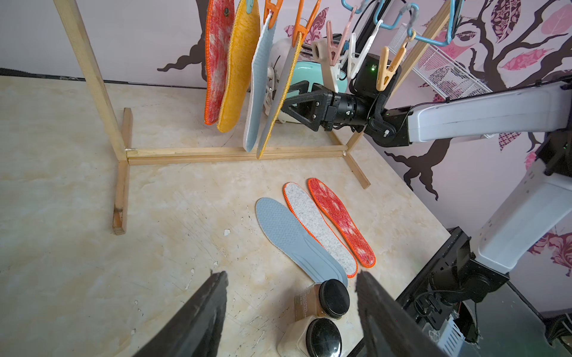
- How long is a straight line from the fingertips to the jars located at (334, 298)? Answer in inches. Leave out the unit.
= 8.7
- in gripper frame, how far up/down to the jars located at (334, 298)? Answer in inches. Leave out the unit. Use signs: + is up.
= -7.1
